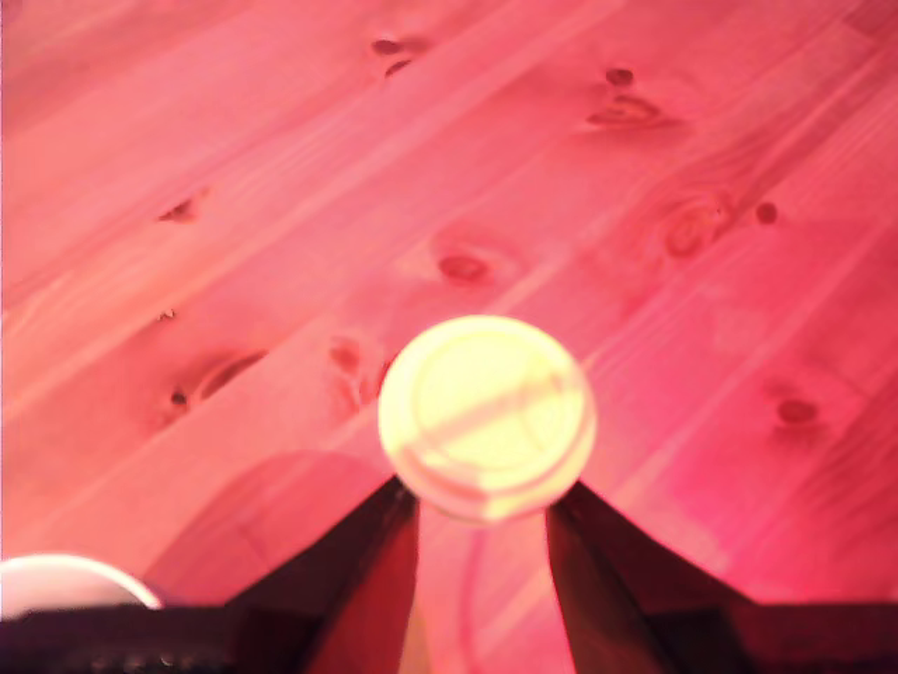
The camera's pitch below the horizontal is 63°.
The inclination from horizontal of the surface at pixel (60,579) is 82°.
